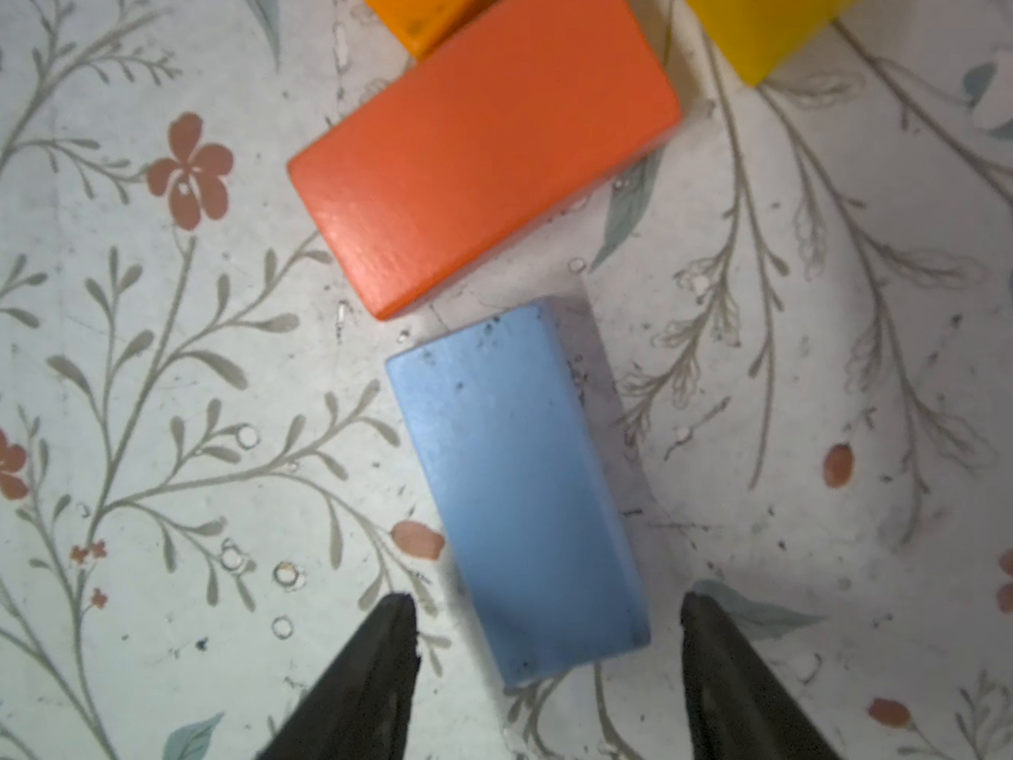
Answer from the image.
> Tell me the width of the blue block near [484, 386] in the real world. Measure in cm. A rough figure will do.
Approx. 3 centimetres.
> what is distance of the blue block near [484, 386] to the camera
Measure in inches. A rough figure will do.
Approx. 3 inches.
